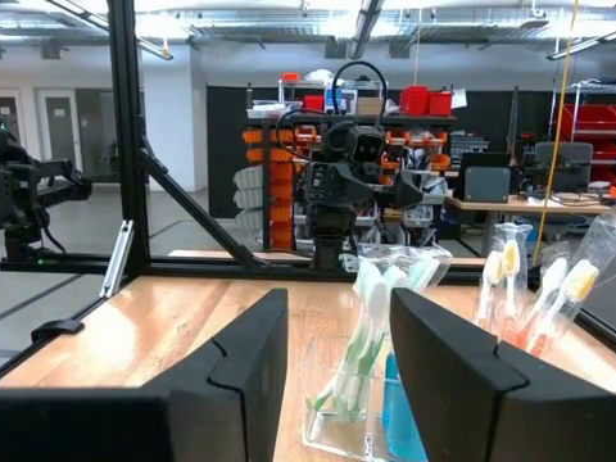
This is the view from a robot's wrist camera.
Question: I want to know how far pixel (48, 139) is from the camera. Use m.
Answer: 5.02

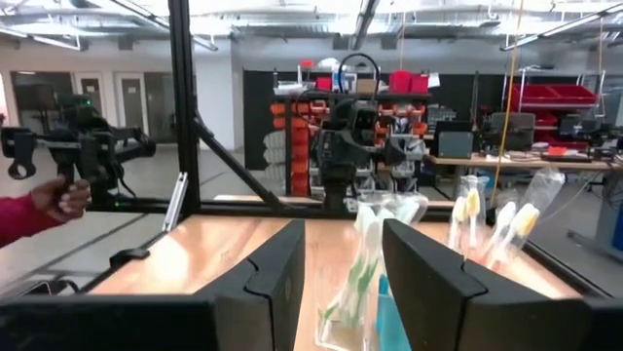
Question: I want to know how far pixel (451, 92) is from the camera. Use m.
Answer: 3.88

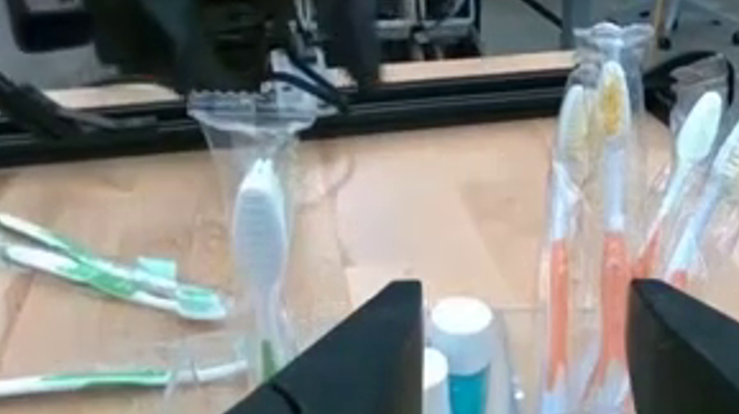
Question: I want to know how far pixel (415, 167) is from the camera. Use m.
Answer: 0.64

